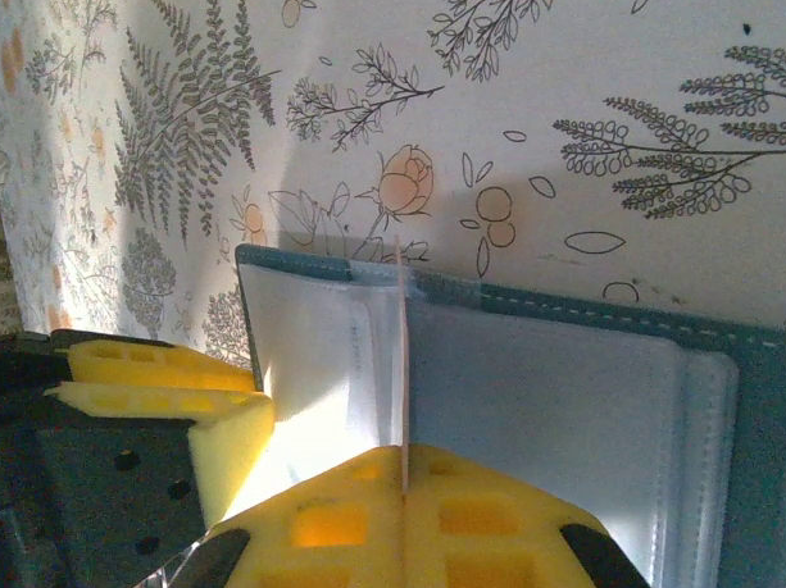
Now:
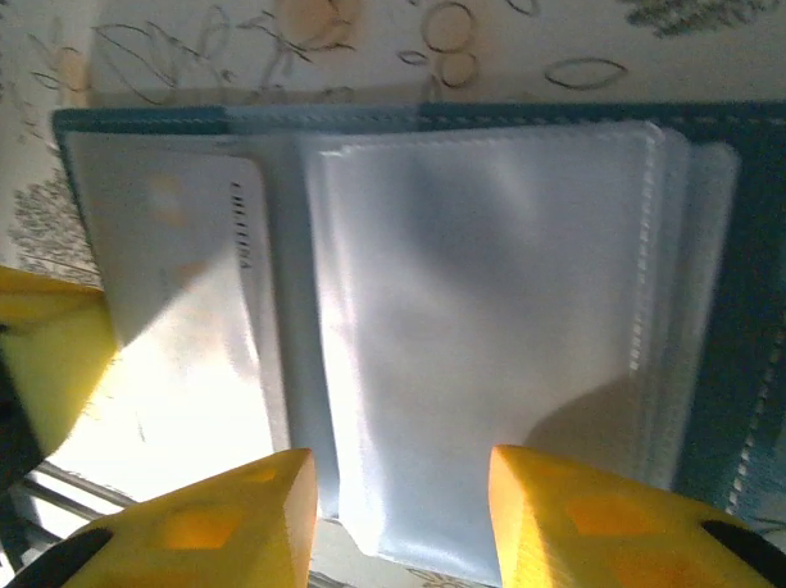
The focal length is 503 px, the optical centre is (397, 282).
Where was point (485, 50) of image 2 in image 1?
[519, 221]
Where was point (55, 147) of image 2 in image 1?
[236, 268]
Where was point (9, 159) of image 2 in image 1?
[209, 274]
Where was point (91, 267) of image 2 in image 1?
[250, 356]
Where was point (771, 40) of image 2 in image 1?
[736, 225]
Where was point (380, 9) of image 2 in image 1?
[447, 189]
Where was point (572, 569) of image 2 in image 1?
on the gripper
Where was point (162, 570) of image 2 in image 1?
on the gripper
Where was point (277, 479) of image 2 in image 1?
on the gripper
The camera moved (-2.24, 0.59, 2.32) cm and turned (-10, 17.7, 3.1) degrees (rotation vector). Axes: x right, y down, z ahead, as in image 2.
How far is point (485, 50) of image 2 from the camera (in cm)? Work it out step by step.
Match in image 1: (519, 221)
Lens distortion: small
With the camera's turn undone = (519, 221) rotated by (10, -17.7, -3.1) degrees = (357, 129)
Parallax in x = 357 − 485 = -128 px
Pixels from centre = 357 − 397 = -40 px
Depth = (focal length × move right − pixels from centre × move ahead) ÷ parallax = (503 × (-2.24) − (-40) × 2.32) ÷ (-128) = (-1126.72 − (-92.8)) ÷ (-128) = -1033.92 ÷ (-128) = 8.1 cm
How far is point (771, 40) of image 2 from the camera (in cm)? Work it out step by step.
Match in image 1: (736, 225)
Lens distortion: small
With the camera's turn undone = (736, 225) rotated by (10, -17.7, -3.1) degrees = (546, 135)
Parallax in x = 546 − 771 = -225 px
Pixels from centre = 546 − 397 = 149 px
Depth = (focal length × move right − pixels from centre × move ahead) ÷ parallax = (503 × (-2.24) − 149 × 2.32) ÷ (-225) = (-1126.72 − 345.68) ÷ (-225) = -1472.4 ÷ (-225) = 6.5 cm
